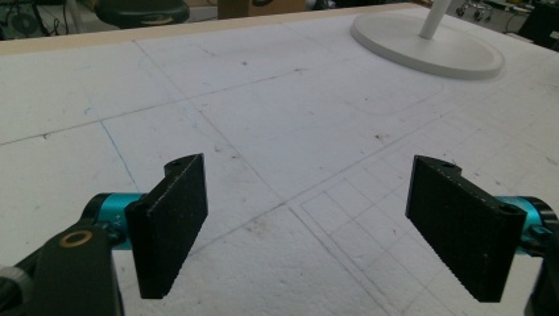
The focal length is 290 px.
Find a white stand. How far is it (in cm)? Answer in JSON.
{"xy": [452, 55], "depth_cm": 36.6}
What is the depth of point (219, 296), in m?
0.123
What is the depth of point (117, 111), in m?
0.210
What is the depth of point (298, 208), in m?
0.164
